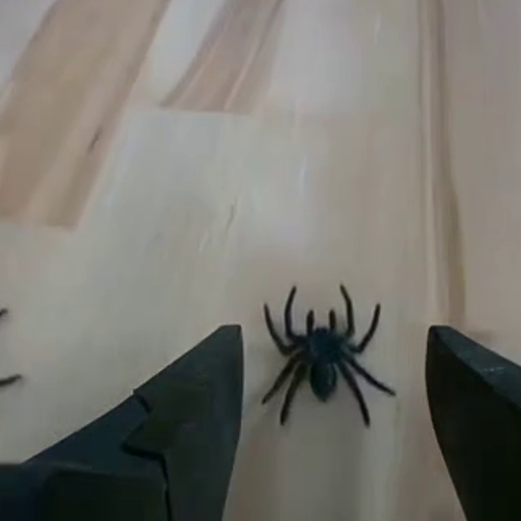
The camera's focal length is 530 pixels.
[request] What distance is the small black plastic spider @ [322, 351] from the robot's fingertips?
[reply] 0.6 inches
